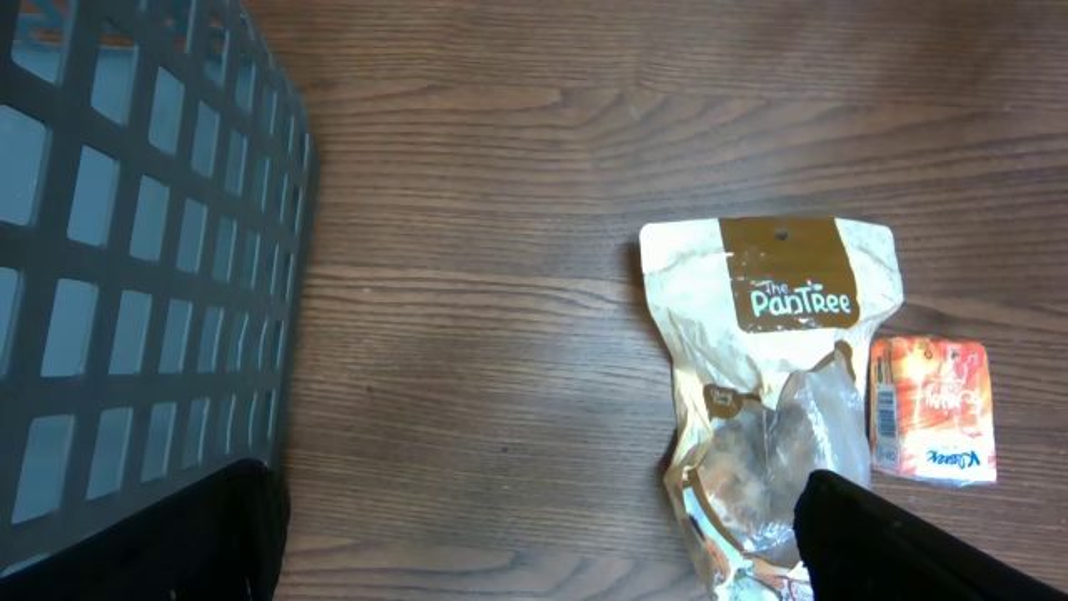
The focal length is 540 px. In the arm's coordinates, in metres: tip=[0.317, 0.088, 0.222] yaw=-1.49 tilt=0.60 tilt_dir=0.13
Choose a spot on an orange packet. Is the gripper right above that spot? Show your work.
Orange packet: at (931, 401)
Spot straight below the gripper: (545, 414)
Error right in the picture ≈ 0.210 m
Error up in the picture ≈ 0.011 m
Picture right, in the arm's axes = (cos(yaw), sin(yaw)) = (cos(-1.49), sin(-1.49)) = (0.081, -0.997)
Picture up, in the arm's axes = (-sin(yaw), cos(yaw)) = (0.997, 0.081)
Move = error right × picture right + error up × picture up = 0.210 × (0.081, -0.997) + 0.011 × (0.997, 0.081) = (0.028, -0.208) m
New position = tip + move = (0.317, 0.088) + (0.028, -0.208) = (0.345, -0.120) m
Distance to move = √(0.028² + (-0.208)²) = 0.210 m
Lined up (within 0.02 m)? 0.210 ≥ 0.02, so no
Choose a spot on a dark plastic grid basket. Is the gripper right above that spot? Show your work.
Dark plastic grid basket: at (161, 166)
Spot straight below the gripper: (545, 414)
Error right in the picture ≈ -0.124 m
Error up in the picture ≈ 0.088 m
Picture right, in the arm's axes = (cos(yaw), sin(yaw)) = (cos(-1.49), sin(-1.49)) = (0.081, -0.997)
Picture up, in the arm's axes = (-sin(yaw), cos(yaw)) = (0.997, 0.081)
Move = error right × picture right + error up × picture up = -0.124 × (0.081, -0.997) + 0.088 × (0.997, 0.081) = (0.078, 0.131) m
New position = tip + move = (0.317, 0.088) + (0.078, 0.131) = (0.395, 0.219) m
Distance to move = √(0.078² + 0.131²) = 0.152 m
Lined up (within 0.02 m)? 0.152 ≥ 0.02, so no
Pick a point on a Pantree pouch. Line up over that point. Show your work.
Pantree pouch: at (773, 291)
Spot straight below the gripper: (545, 414)
Error right in the picture ≈ 0.119 m
Error up in the picture ≈ 0.068 m
Picture right, in the arm's axes = (cos(yaw), sin(yaw)) = (cos(-1.49), sin(-1.49)) = (0.081, -0.997)
Picture up, in the arm's axes = (-sin(yaw), cos(yaw)) = (0.997, 0.081)
Move = error right × picture right + error up × picture up = 0.119 × (0.081, -0.997) + 0.068 × (0.997, 0.081) = (0.077, -0.113) m
New position = tip + move = (0.317, 0.088) + (0.077, -0.113) = (0.394, -0.025) m
Distance to move = √(0.077² + (-0.113)²) = 0.137 m
Already lined up (within 0.02 m)? 0.137 ≥ 0.02, so no
